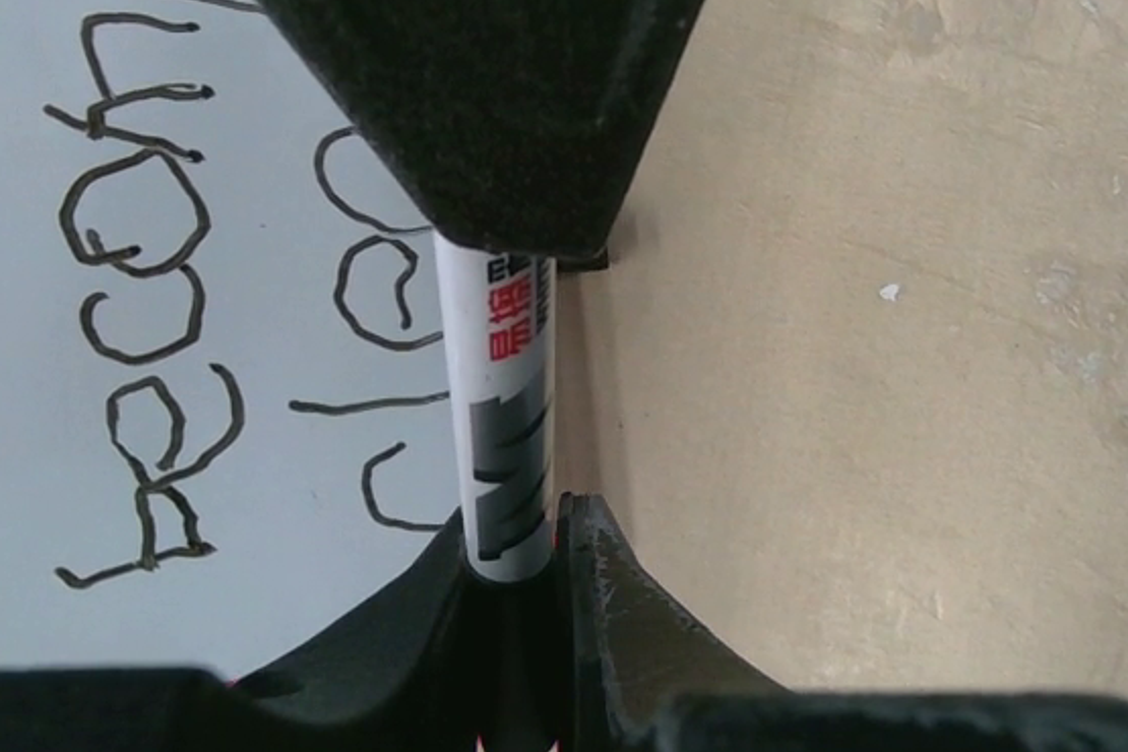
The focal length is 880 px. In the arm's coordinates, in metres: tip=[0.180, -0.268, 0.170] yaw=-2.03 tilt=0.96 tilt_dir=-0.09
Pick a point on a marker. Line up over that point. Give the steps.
Marker: pixel (494, 285)
Going straight down, the gripper lands at: (774, 461)
Offset right in the image ≈ 0.034 m, ignoring height (the point only appears left of the landing spot because of the viewpoint)
Offset up in the image ≈ 0.028 m
Image right, in the arm's axes = (cos(yaw), sin(yaw)) = (cos(-2.03), sin(-2.03)) = (-0.443, -0.896)
Image up, in the arm's axes = (-sin(yaw), cos(yaw)) = (0.896, -0.443)
Move = offset right × image right + offset up × image up = 0.034 × (-0.443, -0.896) + 0.028 × (0.896, -0.443) = (0.010, -0.043) m
New position = tip + move = (0.180, -0.268) + (0.010, -0.043) = (0.190, -0.311) m
Length of the move = √(0.010² + (-0.043)²) = 0.044 m
Lined up before moving (within 0.02 m)? 0.044 ≥ 0.02, so no
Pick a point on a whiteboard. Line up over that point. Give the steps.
Whiteboard: pixel (76, 281)
Going straight down, the gripper lands at: (774, 461)
Offset right in the image ≈ -0.151 m
Offset up in the image ≈ 0.050 m
Image right, in the arm's axes = (cos(yaw), sin(yaw)) = (cos(-2.03), sin(-2.03)) = (-0.443, -0.896)
Image up, in the arm's axes = (-sin(yaw), cos(yaw)) = (0.896, -0.443)
Move = offset right × image right + offset up × image up = -0.151 × (-0.443, -0.896) + 0.050 × (0.896, -0.443) = (0.112, 0.113) m
New position = tip + move = (0.180, -0.268) + (0.112, 0.113) = (0.292, -0.155) m
Length of the move = √(0.112² + 0.113²) = 0.159 m
Lined up before moving (within 0.02 m)? 0.159 ≥ 0.02, so no
